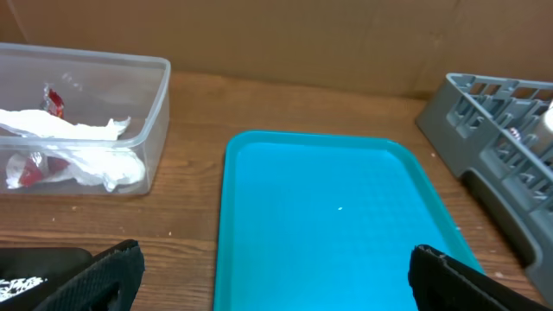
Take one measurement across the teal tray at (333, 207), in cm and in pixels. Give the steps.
Real span ~ 30.1 cm
Opposite edges: (220, 221), (453, 221)
Span in the image = 453 - 220 = 233 px
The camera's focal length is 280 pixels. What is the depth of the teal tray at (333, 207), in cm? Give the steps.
Depth = focal length * real span / span in the image = 280 * 30.1 / 233 = 36.2 cm
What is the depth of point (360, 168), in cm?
43.5
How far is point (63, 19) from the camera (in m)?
0.50
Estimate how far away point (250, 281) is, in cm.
29.0
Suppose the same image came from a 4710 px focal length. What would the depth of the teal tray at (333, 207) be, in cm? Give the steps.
Depth = focal length * real span / span in the image = 4710 * 30.1 / 233 = 608.5 cm
